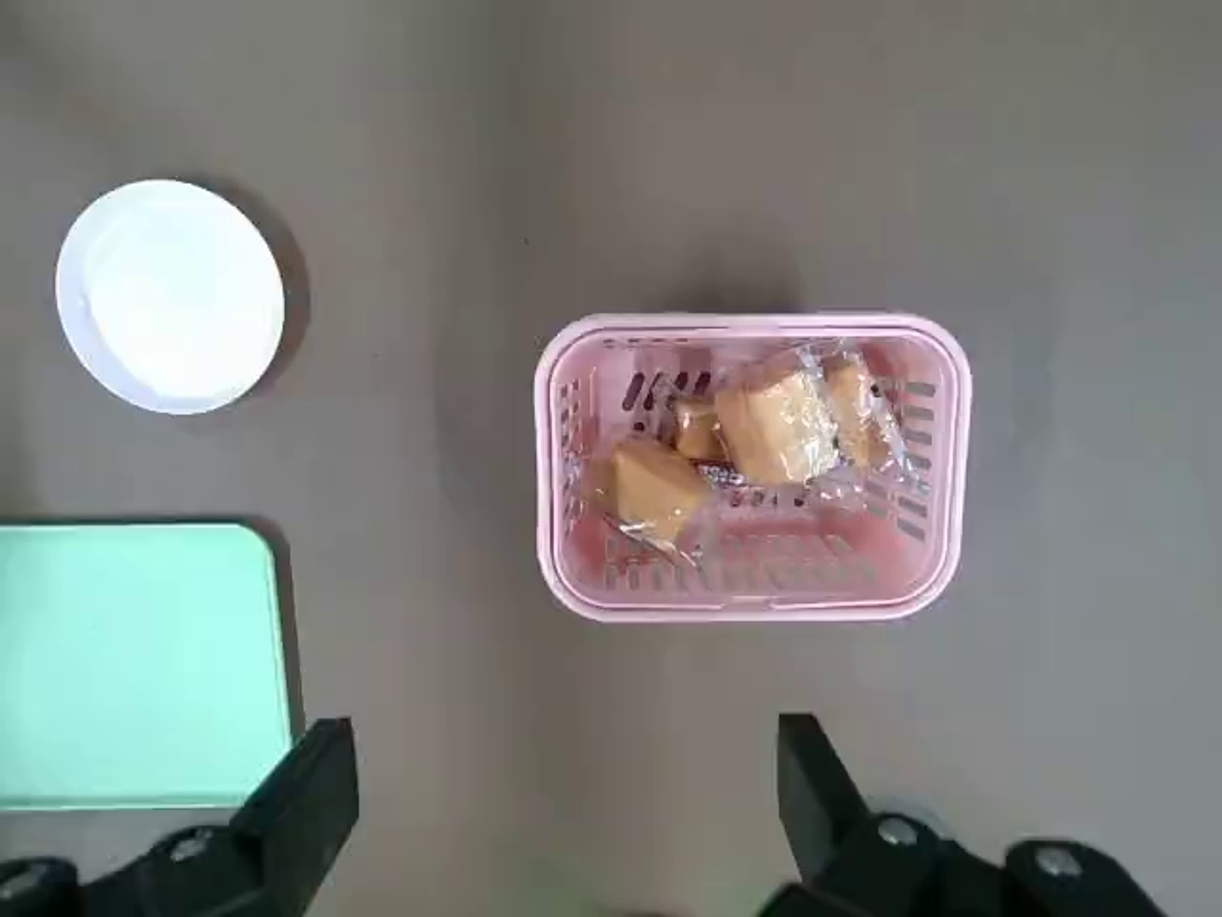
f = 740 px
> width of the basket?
I'd estimate 0.275 m.
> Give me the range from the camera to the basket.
0.551 m.
